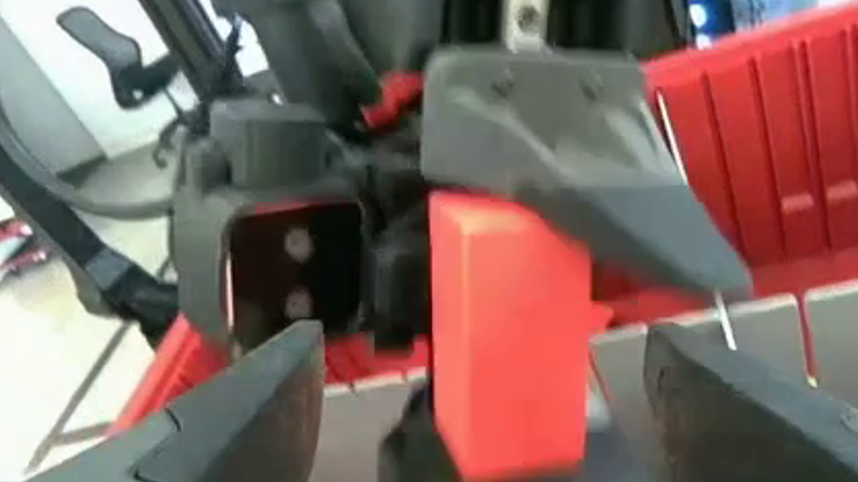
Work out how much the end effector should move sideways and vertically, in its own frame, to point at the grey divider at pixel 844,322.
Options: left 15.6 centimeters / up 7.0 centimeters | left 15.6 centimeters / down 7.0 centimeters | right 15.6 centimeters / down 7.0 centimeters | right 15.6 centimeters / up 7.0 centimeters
right 15.6 centimeters / down 7.0 centimeters
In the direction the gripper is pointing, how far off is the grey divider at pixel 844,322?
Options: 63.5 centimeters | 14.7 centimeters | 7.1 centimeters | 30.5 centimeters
14.7 centimeters
